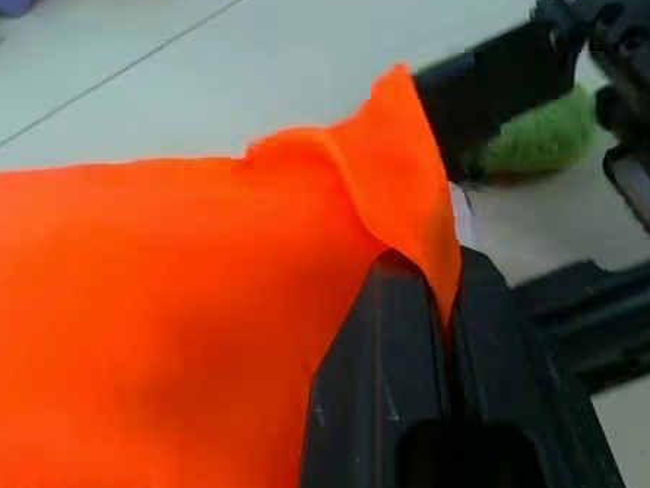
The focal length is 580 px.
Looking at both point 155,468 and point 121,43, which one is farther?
point 121,43

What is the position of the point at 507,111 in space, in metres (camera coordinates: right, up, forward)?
(0.049, 0.035, 0.149)

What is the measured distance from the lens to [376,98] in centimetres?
12.5

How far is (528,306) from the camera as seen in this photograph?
0.08m

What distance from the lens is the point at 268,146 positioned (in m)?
0.13

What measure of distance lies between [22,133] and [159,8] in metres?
0.11

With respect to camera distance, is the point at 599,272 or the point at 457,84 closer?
the point at 599,272

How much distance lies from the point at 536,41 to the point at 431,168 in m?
0.07

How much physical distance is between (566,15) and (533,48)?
0.01m

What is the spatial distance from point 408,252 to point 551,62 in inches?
3.54

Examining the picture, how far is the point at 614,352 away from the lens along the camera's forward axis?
83 mm

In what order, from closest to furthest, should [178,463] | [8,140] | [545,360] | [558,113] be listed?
[545,360], [178,463], [558,113], [8,140]

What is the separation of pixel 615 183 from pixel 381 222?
7.6 centimetres

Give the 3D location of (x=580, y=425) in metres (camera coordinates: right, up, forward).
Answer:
(0.027, -0.020, 0.060)

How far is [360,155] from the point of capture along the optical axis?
0.11 m

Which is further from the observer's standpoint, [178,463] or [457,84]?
[457,84]

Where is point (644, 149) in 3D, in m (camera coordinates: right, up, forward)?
(0.072, 0.021, 0.124)

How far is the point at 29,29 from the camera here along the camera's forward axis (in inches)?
12.87

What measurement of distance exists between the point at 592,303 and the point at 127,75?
25.7 cm

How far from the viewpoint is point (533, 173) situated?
7.88 inches

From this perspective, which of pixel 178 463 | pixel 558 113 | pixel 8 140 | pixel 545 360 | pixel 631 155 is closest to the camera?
pixel 545 360

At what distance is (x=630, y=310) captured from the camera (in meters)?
0.08

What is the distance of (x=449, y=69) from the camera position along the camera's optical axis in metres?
0.14
